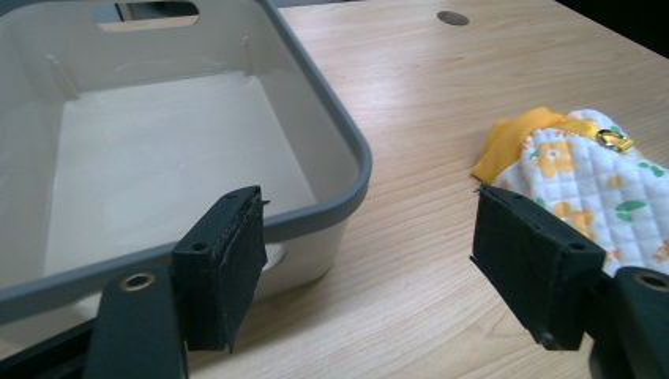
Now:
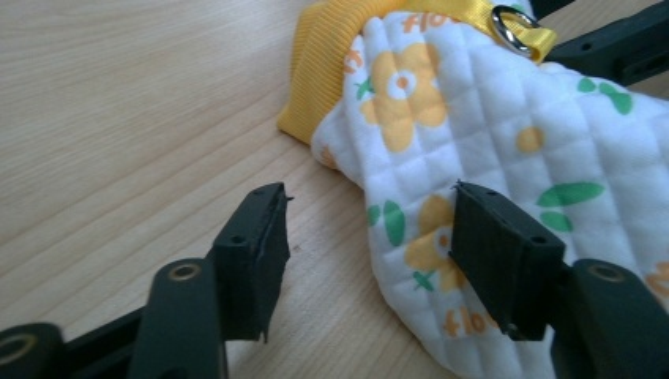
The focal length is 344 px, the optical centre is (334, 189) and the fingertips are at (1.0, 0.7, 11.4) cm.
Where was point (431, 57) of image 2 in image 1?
[568, 146]
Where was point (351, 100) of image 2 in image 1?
[525, 159]
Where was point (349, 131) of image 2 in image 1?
[522, 172]
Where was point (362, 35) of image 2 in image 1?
[531, 135]
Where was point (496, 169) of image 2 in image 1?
[596, 194]
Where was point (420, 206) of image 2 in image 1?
[555, 204]
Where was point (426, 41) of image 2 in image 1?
[566, 141]
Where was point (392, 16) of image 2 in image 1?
[548, 130]
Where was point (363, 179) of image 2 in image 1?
[529, 187]
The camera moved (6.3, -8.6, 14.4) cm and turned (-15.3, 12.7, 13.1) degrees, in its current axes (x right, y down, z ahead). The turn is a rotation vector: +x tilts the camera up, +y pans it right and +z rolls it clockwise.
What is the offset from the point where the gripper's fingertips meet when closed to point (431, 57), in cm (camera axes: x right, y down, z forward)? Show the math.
Same point in image 1: (568, 146)
Lens distortion: small
With the camera's turn undone = (568, 146) rotated by (15.3, -12.7, -13.1) degrees = (460, 15)
Disparity in y = 15 − 57 = -42 px
Pixels from centre = 15 − 189 = -174 px
Depth = (focal length × move down − pixels from centre × move ahead) ÷ disparity = (344 × (-8.6) − (-174) × 14.4) ÷ (-42) = (-2958.4 − (-2505.6)) ÷ (-42) = -452.8 ÷ (-42) = 10.8 cm
Right of the camera = (x − centre x) × depth ÷ focal length = (431 − 334) × 10.8 ÷ 344 = 3.0 cm
Down from the camera = (y − centre y) × depth ÷ focal length = (57 − 189) × 10.8 ÷ 344 = -4.1 cm
Offset = (right, down, depth) − fingertips = (3.0, -4.1, 10.8) − (1.0, 0.7, 11.4) = (2.0, -4.8, -0.6) cm
If I closed now, would that point be between the fingertips? no
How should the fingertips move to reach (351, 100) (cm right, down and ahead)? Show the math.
Same point in image 1: (525, 159)
Lens distortion: too large to triangulate
Depth by eye ≈ 11.0 cm
Right of the camera = (x − centre x) × depth ÷ focal length = (351 − 334) × 11.0 ÷ 344 = 0.5 cm
Down from the camera = (y − centre y) × depth ÷ focal length = (100 − 189) × 11.0 ÷ 344 = -2.8 cm
Offset = (right, down, depth) − fingertips = (0.5, -2.8, 11.0) − (1.0, 0.7, 11.4) = (-0.5, -3.5, -0.4) cm
If I closed now, would that point be between the fingertips? no
